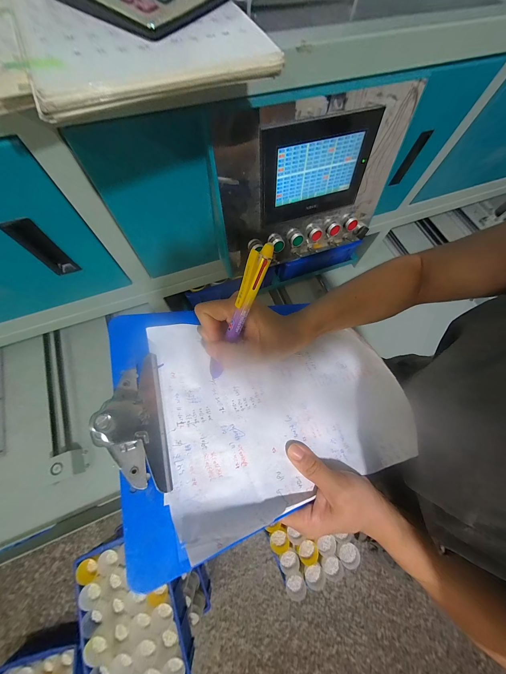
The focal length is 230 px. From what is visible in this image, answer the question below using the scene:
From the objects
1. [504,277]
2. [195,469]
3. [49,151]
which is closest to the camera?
[195,469]

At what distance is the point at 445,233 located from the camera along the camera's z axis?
100.2cm

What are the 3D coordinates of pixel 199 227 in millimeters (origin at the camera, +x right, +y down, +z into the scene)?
(-108, -220, 462)

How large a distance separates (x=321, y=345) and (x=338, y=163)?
1.069 feet

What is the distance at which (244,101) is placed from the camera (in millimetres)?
299

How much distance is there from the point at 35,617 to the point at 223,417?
1556 mm

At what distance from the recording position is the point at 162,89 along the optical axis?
197mm

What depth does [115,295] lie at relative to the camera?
54.3 centimetres

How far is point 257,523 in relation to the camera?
0.607 feet

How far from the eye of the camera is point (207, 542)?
15.9 centimetres

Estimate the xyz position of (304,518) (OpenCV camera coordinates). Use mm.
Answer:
(47, 166, 211)

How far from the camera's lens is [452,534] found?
172mm

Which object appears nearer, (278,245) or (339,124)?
(339,124)

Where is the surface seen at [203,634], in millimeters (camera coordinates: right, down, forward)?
(-195, 1179, 913)

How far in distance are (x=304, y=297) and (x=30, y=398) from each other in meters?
0.97

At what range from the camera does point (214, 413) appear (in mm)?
223

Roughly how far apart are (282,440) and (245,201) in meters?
0.38

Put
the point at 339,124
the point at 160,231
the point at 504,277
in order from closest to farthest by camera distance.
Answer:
1. the point at 504,277
2. the point at 339,124
3. the point at 160,231

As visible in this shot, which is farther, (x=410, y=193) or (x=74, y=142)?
(x=410, y=193)

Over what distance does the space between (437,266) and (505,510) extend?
0.785 feet

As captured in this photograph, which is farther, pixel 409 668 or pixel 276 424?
pixel 409 668

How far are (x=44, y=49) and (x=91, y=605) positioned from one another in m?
1.24

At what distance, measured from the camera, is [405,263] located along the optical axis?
0.974ft
